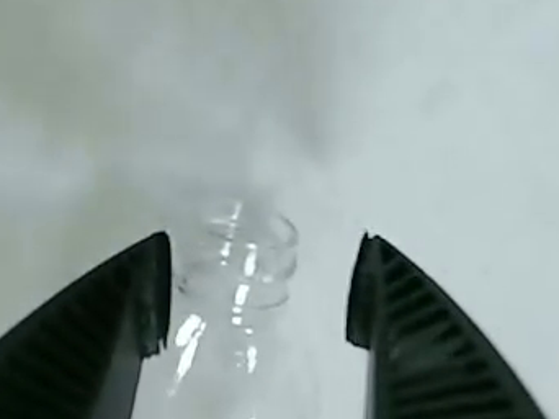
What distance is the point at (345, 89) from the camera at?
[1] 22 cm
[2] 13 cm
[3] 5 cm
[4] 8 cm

2

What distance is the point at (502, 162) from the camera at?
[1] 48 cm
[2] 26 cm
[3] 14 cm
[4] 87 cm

3

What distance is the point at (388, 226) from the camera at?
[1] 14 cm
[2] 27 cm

1

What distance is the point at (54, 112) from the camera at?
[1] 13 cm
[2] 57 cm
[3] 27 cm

1

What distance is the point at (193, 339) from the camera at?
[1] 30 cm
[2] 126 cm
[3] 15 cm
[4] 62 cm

3

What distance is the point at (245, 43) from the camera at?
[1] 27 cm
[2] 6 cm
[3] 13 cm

3

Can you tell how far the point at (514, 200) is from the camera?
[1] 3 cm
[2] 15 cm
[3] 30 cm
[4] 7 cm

2

